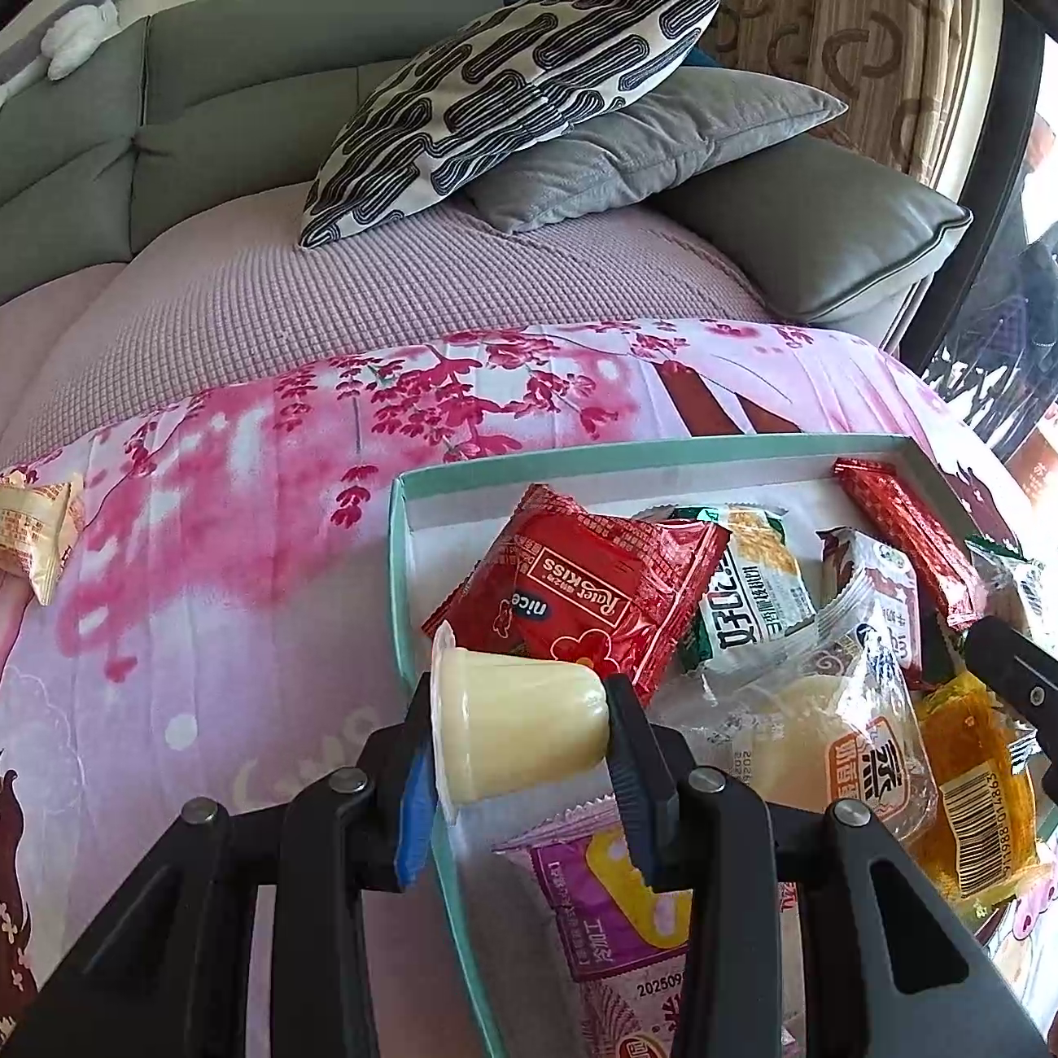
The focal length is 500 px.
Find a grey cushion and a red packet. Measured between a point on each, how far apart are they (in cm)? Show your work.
Grey cushion: pixel (601, 174), depth ≈ 33.5 cm
Red packet: pixel (605, 592), depth ≈ 13.4 cm
Difference in the image plane ≈ 34.7 cm
Depth difference = 33.5 - 13.4 = 20.1 cm
Distance = √(difference in the image plane² + depth difference²) = √(34.7² + 20.1²) = 40.1 cm
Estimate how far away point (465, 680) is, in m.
0.095
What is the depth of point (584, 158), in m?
0.324
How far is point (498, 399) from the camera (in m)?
0.240
